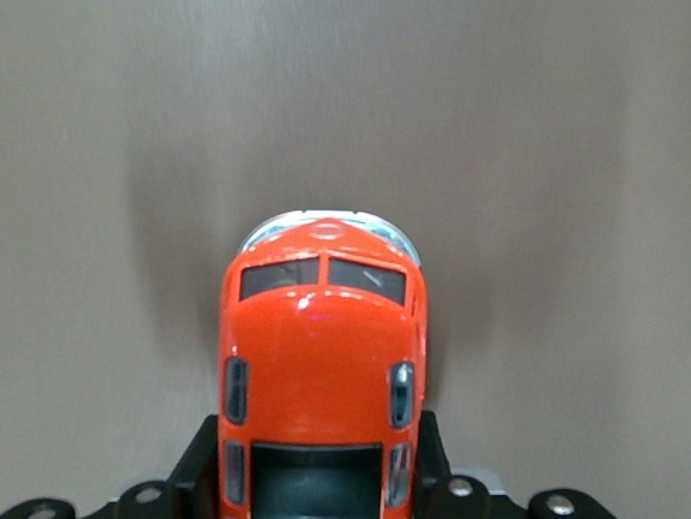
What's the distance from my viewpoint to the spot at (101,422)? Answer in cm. 16.7cm
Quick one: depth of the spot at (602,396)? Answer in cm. 16.8cm
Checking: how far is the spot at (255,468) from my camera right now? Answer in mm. 118mm
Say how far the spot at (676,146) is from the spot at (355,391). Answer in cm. 11.9cm
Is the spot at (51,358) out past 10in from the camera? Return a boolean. false
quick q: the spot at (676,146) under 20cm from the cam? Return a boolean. true
